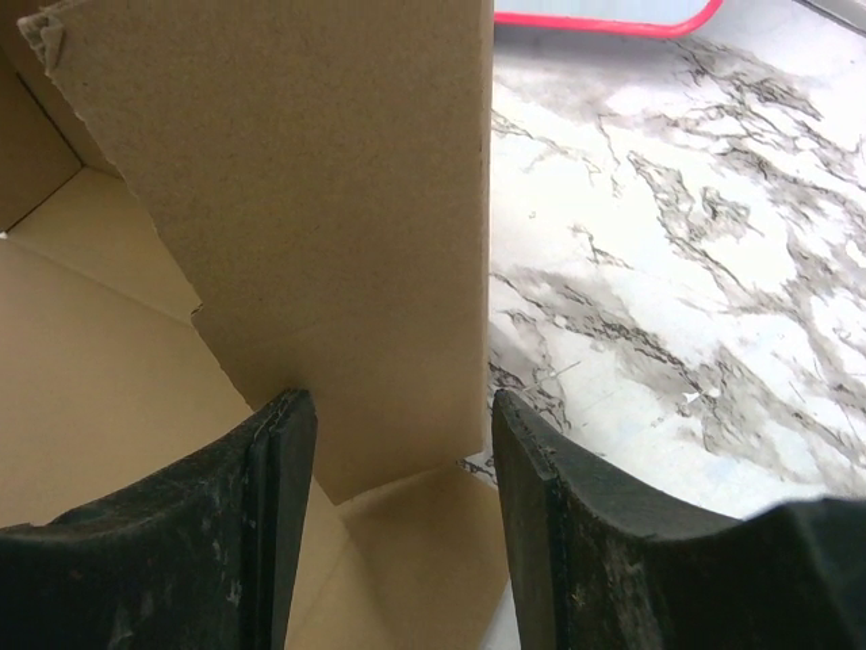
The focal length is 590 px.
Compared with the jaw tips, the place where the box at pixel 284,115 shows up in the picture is higher.
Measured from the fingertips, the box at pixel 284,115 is 80 millimeters away.
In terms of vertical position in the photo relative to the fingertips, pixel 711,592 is further down.
